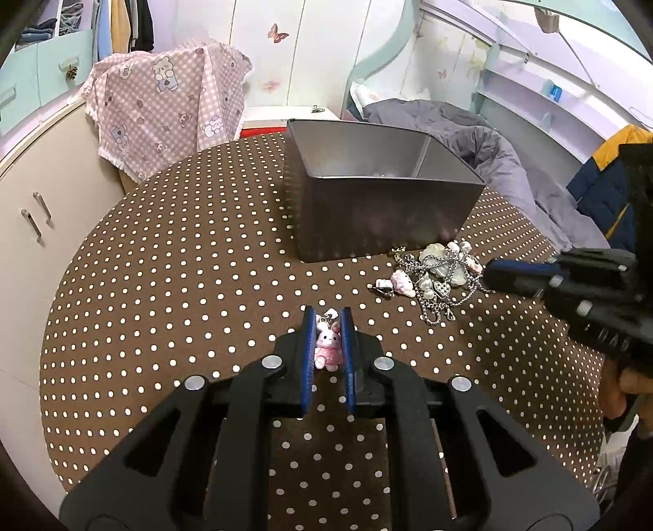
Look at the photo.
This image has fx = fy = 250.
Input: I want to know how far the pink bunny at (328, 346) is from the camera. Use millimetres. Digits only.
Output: 117
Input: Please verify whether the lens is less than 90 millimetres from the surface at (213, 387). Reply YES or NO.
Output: YES
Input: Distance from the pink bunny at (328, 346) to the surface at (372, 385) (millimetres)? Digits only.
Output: 47
